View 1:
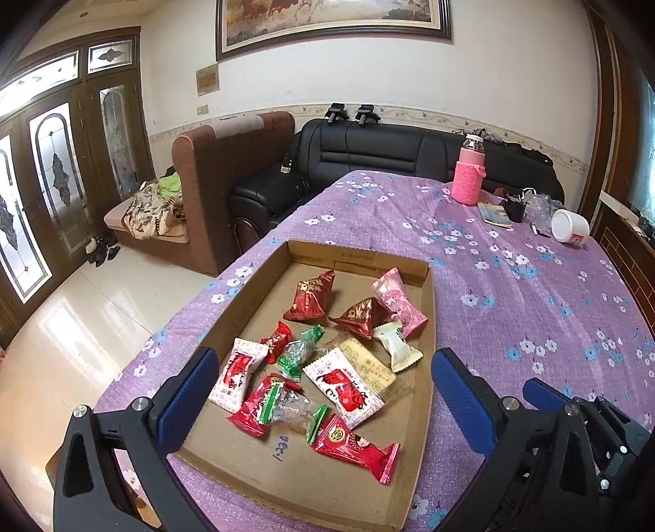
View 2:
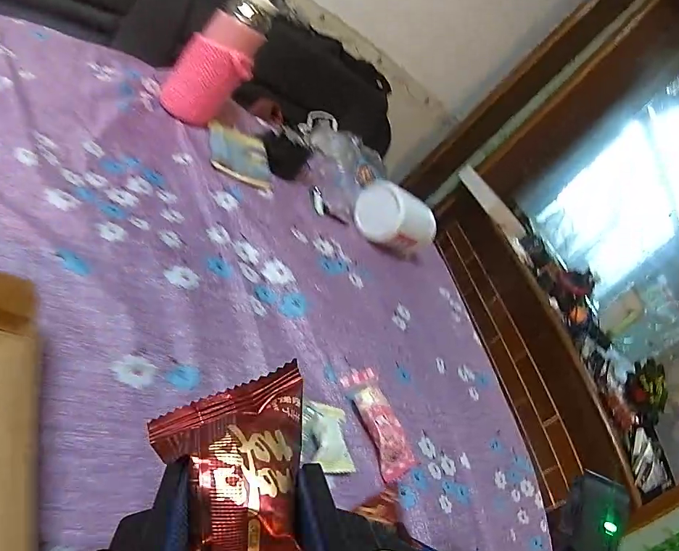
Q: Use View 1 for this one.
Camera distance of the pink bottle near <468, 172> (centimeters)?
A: 52.1 centimeters
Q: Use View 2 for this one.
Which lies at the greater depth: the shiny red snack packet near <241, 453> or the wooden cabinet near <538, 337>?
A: The wooden cabinet
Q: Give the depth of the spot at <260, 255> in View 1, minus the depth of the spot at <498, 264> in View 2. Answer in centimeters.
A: -95.5 centimeters
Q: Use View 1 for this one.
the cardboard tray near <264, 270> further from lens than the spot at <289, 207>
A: No
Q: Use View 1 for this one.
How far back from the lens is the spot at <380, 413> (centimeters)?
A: 19.8 centimeters
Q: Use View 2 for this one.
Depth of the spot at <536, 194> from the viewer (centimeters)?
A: 164.4 centimeters
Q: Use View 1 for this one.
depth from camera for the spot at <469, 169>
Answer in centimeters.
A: 51.7 centimeters
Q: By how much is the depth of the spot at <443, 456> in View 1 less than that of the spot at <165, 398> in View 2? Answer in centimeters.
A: 7.9 centimeters
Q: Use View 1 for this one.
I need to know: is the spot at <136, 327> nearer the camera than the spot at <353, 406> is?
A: No
